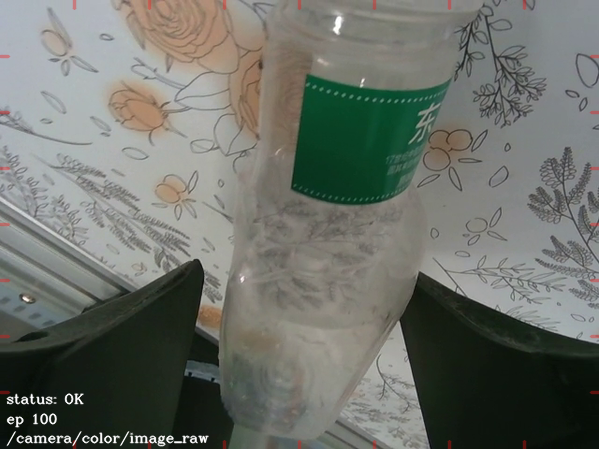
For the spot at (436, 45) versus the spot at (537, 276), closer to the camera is the spot at (436, 45).
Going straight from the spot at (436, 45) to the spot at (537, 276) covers 117mm.
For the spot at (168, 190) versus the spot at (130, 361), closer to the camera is the spot at (130, 361).
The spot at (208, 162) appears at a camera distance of 140mm.
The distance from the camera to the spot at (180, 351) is 121mm.
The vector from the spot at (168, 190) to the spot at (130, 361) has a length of 83mm.
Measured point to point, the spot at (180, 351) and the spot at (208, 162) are 68mm apart.
